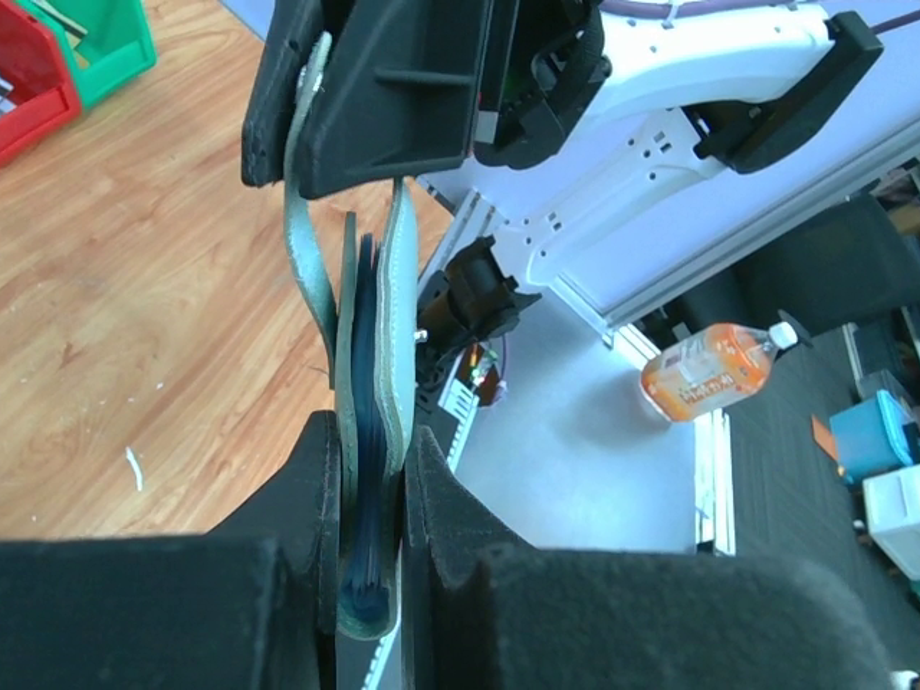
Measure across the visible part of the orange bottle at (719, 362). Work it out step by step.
Real span ≈ 10.5 cm
Edges: (703, 330), (738, 400)
Span in the image = sqrt((738 - 703)^2 + (400 - 330)^2) = 78 px
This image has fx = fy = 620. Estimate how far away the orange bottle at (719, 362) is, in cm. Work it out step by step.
Distance = focal length * real span / span in the image = 620 * 10.5 / 78 = 83.5 cm
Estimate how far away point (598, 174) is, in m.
0.521
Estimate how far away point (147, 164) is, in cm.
59.2
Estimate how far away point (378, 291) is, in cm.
13.1
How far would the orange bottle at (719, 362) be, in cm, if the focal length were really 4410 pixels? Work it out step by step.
Distance = focal length * real span / span in the image = 4410 * 10.5 / 78 = 593.7 cm
